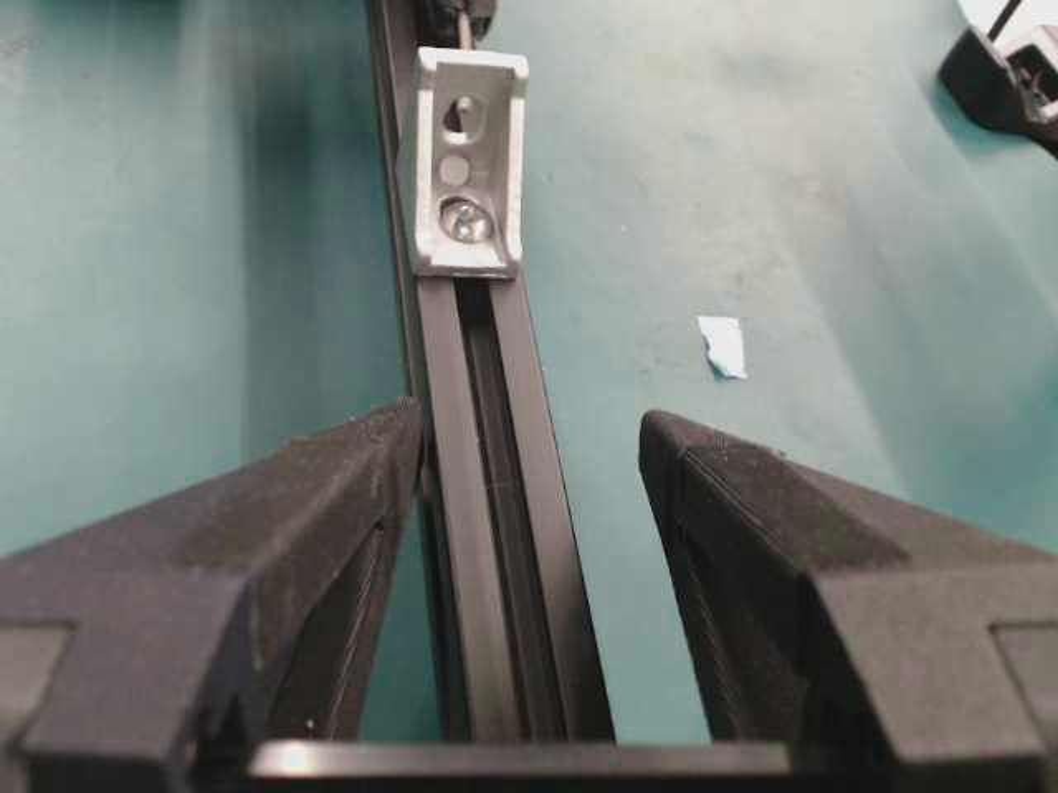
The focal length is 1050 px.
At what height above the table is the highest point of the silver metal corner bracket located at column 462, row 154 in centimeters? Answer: 6.3 cm
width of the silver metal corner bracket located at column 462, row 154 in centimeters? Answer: 2.2 cm
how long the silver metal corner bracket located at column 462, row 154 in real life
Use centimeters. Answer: 3.7 cm
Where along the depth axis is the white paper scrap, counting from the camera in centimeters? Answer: 24.0 cm
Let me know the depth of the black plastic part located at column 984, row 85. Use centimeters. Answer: 31.9 cm
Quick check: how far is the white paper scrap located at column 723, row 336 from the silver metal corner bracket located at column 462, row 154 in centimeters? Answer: 8.3 cm
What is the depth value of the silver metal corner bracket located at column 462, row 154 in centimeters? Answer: 18.8 cm
